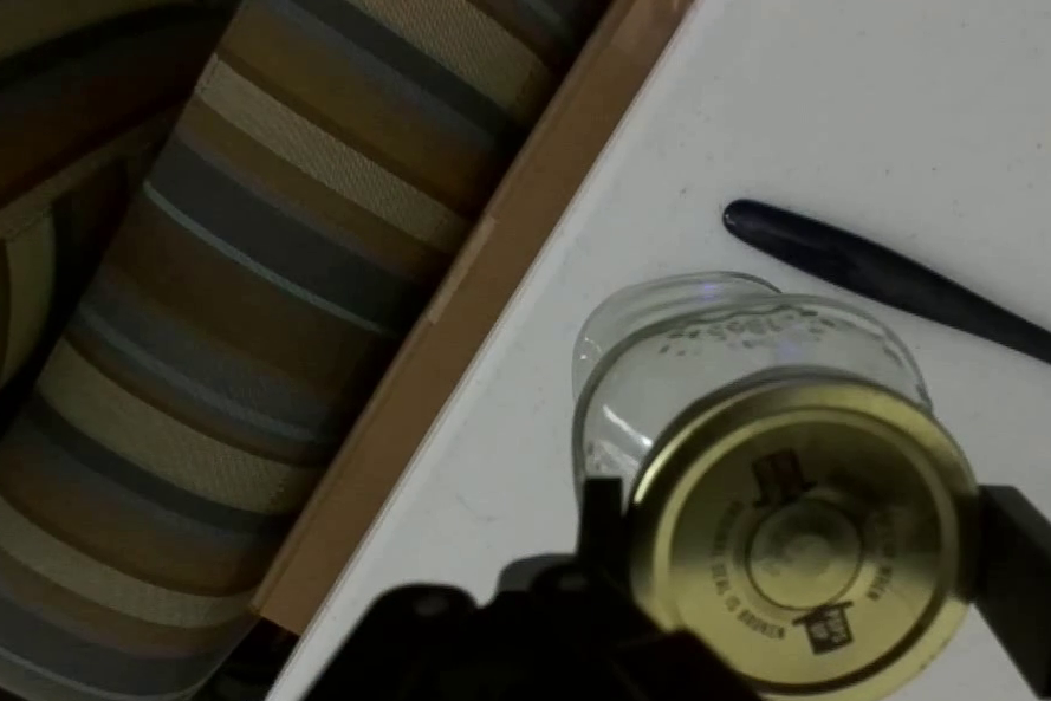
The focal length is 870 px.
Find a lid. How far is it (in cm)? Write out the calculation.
Pixel: (803, 492)
Edge pixels: (667, 430), (953, 631)
Span in pixels = √((953 − 667)² + (631 − 430)²) = 350 px
Real span ≈ 6.4 cm
Depth = focal length × real span / span in pixels = 870 × 6.4 / 350 = 15.9 cm
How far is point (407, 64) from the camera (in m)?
0.34
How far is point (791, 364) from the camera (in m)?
0.15
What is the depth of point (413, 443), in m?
0.36
